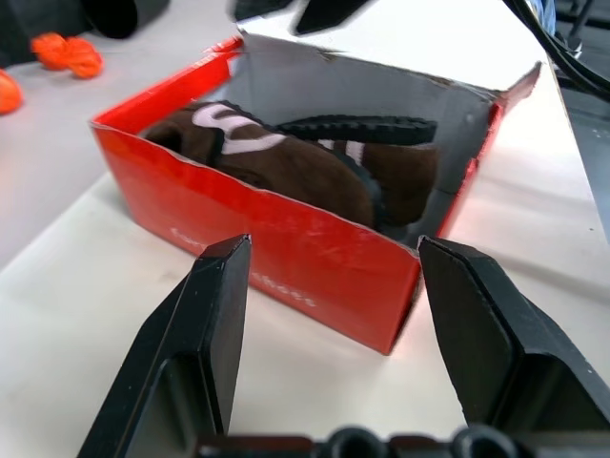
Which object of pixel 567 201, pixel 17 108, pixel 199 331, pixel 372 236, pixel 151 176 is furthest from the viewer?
pixel 17 108

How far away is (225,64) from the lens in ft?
0.919

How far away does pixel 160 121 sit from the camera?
0.230m

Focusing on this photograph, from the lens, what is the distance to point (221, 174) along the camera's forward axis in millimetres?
165

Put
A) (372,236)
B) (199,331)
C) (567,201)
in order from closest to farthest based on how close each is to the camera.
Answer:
(199,331) < (372,236) < (567,201)

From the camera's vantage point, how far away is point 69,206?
0.274 meters

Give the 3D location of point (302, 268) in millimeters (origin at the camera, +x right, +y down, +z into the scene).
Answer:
(-1, 18, 178)

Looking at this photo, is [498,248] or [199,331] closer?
[199,331]

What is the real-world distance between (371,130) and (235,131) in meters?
0.083

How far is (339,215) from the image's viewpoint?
0.183 meters

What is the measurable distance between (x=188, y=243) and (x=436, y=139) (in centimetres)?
17.1

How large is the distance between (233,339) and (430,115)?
0.210 metres

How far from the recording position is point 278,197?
15.3cm

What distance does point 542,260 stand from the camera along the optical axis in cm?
23.7

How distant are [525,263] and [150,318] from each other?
23.7cm

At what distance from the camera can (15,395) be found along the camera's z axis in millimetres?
178

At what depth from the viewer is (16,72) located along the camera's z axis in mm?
433

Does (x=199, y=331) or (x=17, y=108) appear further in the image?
(x=17, y=108)

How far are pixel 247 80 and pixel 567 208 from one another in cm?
25.8

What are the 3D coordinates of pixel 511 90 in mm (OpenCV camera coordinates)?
(119, -81, 215)

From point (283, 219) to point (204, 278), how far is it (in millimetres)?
89

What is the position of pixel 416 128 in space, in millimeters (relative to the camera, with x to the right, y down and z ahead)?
(67, -61, 226)
